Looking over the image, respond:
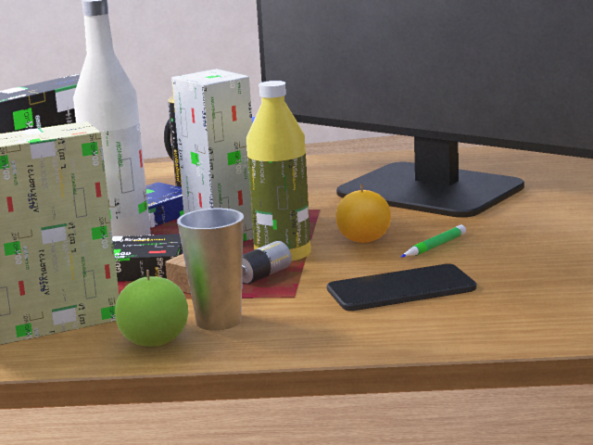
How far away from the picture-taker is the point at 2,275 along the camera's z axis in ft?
3.74

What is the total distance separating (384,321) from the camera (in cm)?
116.3

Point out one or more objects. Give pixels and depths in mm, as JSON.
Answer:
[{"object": "box", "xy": [145, 255], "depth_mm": 1304}, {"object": "phone", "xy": [400, 286], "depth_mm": 1228}]

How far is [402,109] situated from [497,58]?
0.16 meters

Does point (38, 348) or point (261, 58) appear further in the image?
point (261, 58)

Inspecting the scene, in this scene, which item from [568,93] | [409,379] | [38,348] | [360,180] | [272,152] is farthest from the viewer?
[360,180]

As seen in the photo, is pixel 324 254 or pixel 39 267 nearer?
pixel 39 267

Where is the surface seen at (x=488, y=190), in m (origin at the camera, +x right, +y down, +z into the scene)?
(0.257, -0.043, 1.534)

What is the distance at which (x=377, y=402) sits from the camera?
2497mm

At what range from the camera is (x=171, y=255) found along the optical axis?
1299mm

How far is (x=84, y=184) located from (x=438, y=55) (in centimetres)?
56.5

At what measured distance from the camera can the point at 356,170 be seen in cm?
170.1

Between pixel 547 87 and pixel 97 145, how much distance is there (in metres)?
0.59

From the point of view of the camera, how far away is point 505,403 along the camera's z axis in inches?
96.86

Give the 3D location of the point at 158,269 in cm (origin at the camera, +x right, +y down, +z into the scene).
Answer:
(-15.6, 5.3, 130.5)

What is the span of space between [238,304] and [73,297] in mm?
170

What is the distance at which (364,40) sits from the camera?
61.84 inches

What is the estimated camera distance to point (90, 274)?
1177 millimetres
